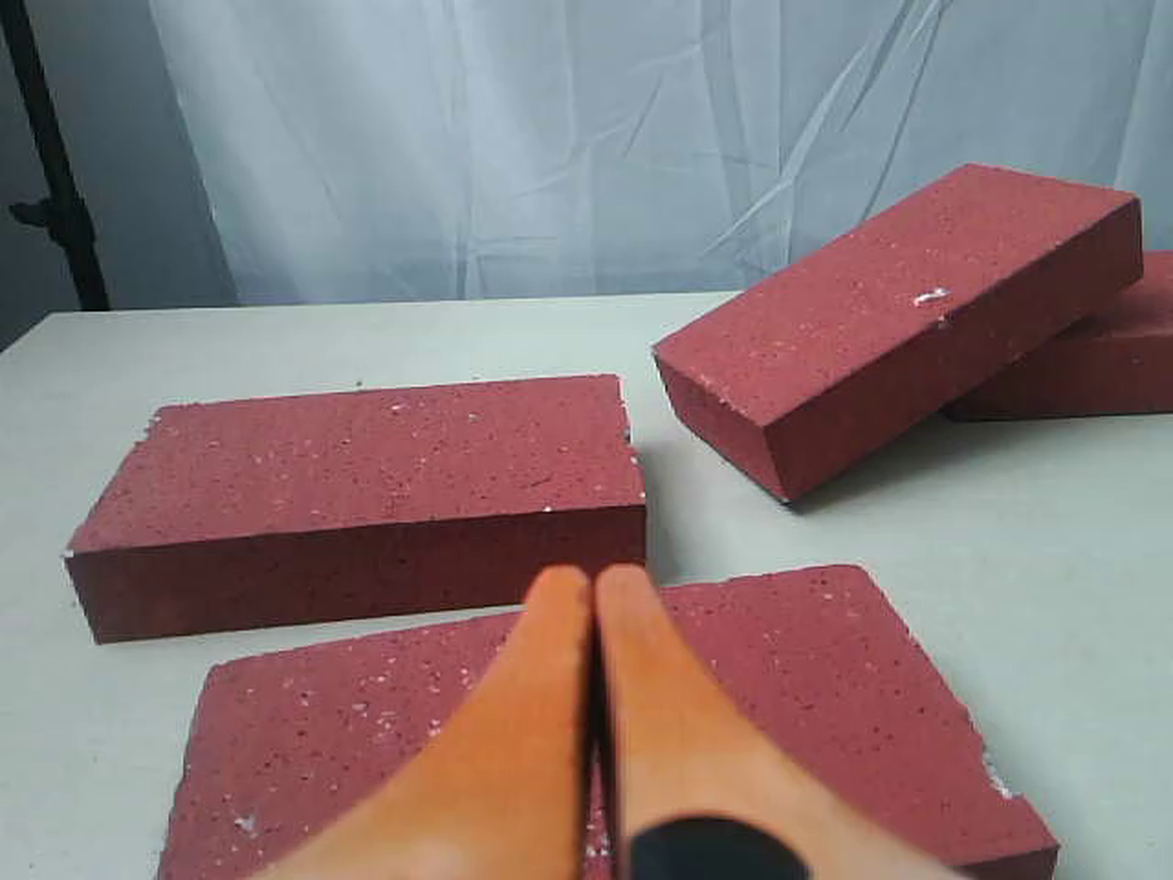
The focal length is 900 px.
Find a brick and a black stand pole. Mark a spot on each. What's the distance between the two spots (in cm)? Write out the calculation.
Brick: at (833, 356), depth: about 44.3 cm
Black stand pole: at (63, 215), depth: about 74.5 cm
Difference across the image: about 56.3 cm
Depth difference = 74.5 - 44.3 = 30.2 cm
Distance = sqrt(difference across the image^2 + depth difference^2) = sqrt(56.3^2 + 30.2^2) = 63.9 cm
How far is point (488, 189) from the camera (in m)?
0.728
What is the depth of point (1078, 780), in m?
0.312
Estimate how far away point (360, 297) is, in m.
0.781
